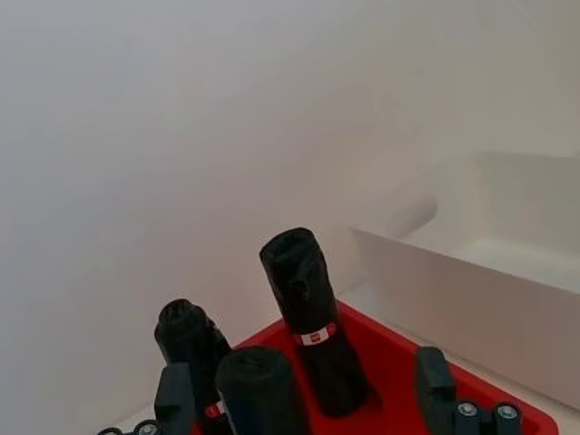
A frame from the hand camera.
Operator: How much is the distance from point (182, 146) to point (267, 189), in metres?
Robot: Somewhere around 0.102 m.
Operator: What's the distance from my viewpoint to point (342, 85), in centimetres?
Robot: Roughly 58.5 cm.
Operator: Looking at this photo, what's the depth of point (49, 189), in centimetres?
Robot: 46.2 cm or so.
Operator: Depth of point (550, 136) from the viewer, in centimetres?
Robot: The depth is 76.9 cm.
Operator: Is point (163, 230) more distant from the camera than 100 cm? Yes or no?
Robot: no
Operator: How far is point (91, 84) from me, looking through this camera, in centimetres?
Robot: Close to 46.1 cm.
